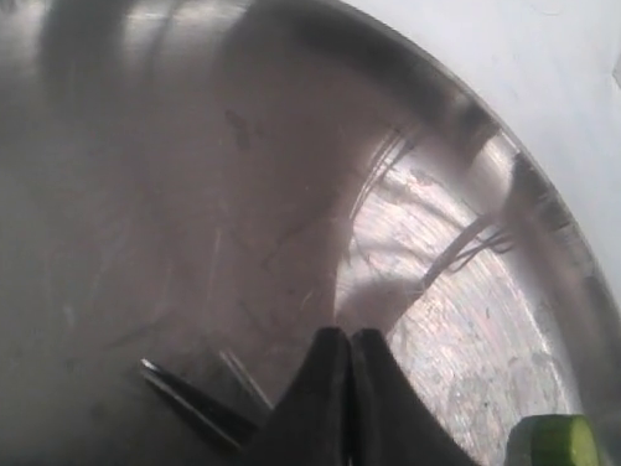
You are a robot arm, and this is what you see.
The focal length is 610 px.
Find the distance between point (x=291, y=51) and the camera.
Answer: It's 17.0 cm away.
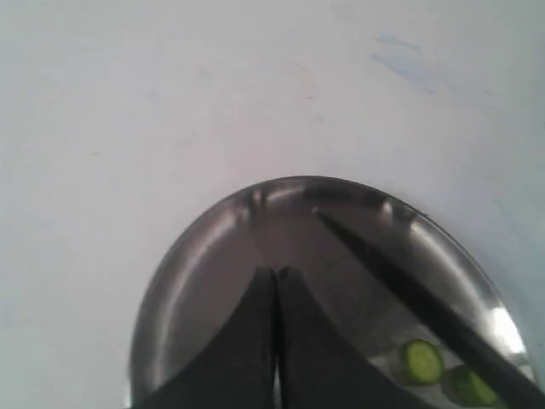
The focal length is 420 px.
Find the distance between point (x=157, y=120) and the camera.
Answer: It's 36.1 cm away.
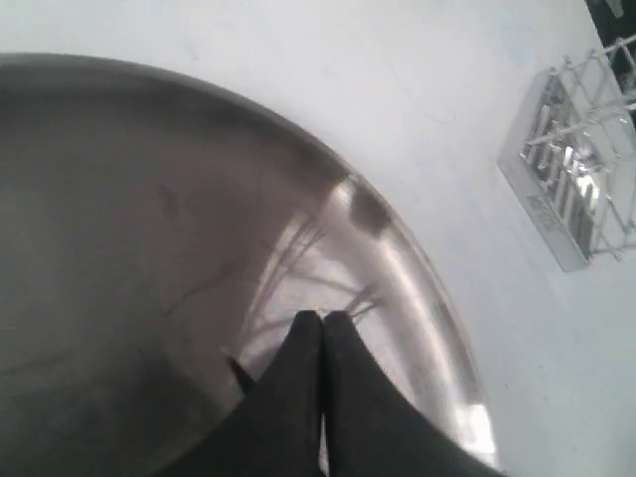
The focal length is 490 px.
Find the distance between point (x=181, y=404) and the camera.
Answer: It's 13.7 cm away.
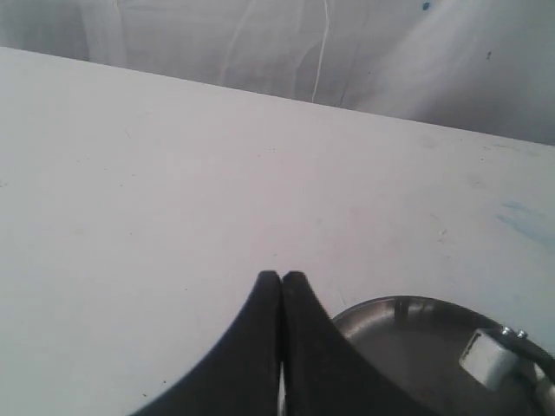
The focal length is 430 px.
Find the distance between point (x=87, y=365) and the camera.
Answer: It's 32.1 cm away.
